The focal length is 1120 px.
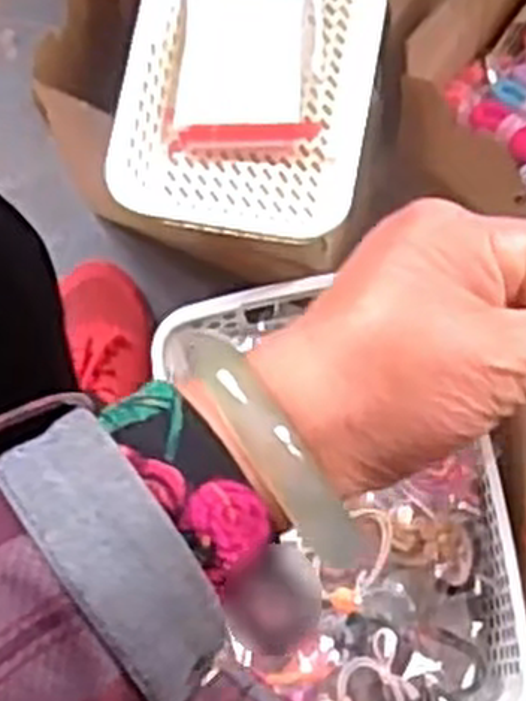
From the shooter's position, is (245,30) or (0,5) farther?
(0,5)

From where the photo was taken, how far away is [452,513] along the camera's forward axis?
0.684m

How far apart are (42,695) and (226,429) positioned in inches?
3.09

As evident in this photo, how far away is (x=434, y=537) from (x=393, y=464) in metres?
0.408

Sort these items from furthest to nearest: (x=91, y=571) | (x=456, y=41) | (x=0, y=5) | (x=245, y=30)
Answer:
(x=0, y=5)
(x=456, y=41)
(x=245, y=30)
(x=91, y=571)

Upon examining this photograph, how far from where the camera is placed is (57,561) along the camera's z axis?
26.9cm

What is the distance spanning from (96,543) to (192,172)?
0.394 metres

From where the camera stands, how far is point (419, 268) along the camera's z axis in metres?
0.289

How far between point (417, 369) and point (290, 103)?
386 millimetres

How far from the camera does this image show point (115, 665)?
0.279 metres

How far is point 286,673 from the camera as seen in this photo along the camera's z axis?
0.675m

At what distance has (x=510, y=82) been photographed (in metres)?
0.764

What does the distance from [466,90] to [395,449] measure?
0.532 metres

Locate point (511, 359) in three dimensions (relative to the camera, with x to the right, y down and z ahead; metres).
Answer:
(0.065, 0.002, 0.291)

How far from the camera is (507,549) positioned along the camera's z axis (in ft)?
2.188

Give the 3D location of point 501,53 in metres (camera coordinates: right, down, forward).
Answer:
(0.166, -0.207, 0.783)

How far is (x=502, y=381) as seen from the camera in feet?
0.948

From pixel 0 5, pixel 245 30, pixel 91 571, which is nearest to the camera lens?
pixel 91 571

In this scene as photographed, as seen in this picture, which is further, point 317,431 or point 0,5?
point 0,5

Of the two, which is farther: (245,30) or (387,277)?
(245,30)

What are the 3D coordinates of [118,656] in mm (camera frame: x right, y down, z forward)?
(-36, 76, 278)

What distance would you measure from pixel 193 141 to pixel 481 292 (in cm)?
37.0

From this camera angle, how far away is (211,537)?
0.917 feet
